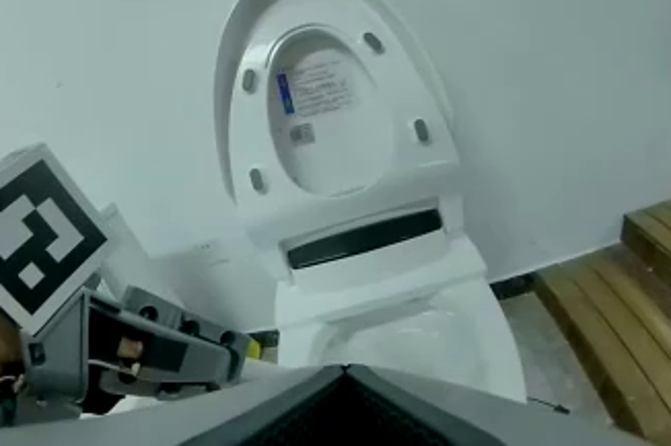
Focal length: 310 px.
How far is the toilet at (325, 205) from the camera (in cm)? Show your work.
Physical span ≈ 39.0 cm
Edges: (245, 228), (459, 168)
Span in the image = √((459 - 245)² + (228 - 168)²) = 222 px
Depth = focal length · physical span / span in the image = 310 · 39.0 / 222 = 54.5 cm
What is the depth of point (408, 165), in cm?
51.9
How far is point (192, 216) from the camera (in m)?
0.81
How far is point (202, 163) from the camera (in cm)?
73.9
